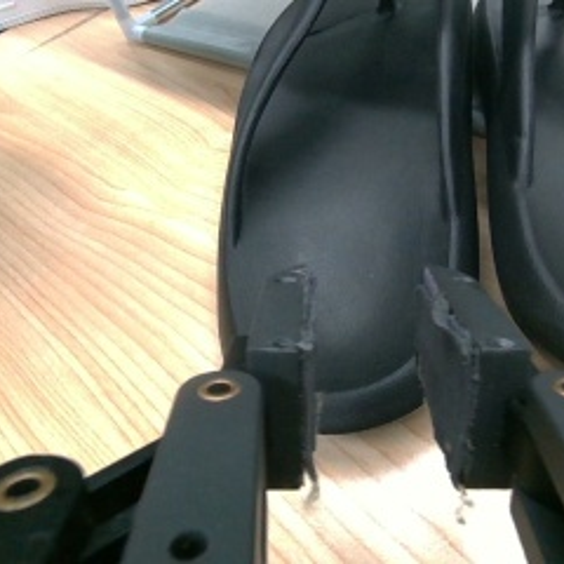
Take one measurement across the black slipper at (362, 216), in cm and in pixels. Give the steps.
Real size ≈ 9.1 cm
Opposite edges: (224, 216), (473, 216)
Apparent size = 473 - 224 = 249 px
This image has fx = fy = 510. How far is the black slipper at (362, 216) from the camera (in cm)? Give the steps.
Depth = focal length * real size / apparent size = 510 * 9.1 / 249 = 18.6 cm
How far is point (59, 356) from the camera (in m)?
0.21
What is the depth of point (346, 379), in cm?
14.8
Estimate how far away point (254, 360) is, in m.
0.07
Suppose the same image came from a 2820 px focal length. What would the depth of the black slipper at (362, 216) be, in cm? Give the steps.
Depth = focal length * real size / apparent size = 2820 * 9.1 / 249 = 103.1 cm
